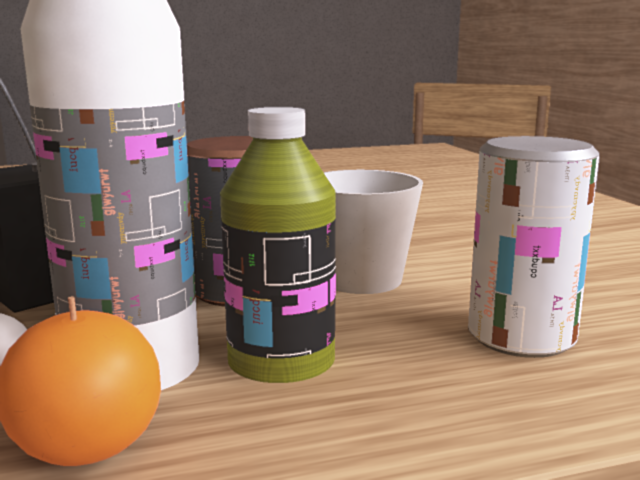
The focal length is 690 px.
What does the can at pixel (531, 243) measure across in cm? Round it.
Roughly 6 centimeters.
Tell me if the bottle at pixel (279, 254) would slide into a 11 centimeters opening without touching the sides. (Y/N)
Y
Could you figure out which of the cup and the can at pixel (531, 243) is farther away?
It's the cup.
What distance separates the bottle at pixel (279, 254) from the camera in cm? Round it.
That's 35 centimeters.
